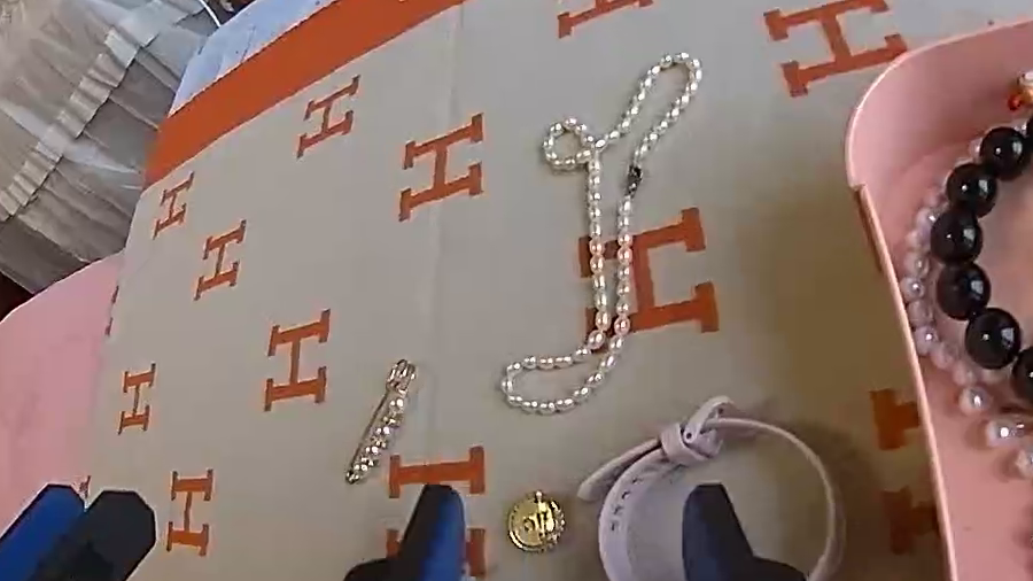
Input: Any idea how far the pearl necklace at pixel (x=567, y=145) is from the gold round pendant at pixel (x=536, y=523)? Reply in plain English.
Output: Close to 143 millimeters.
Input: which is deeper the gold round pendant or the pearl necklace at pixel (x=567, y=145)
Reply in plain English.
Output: the pearl necklace
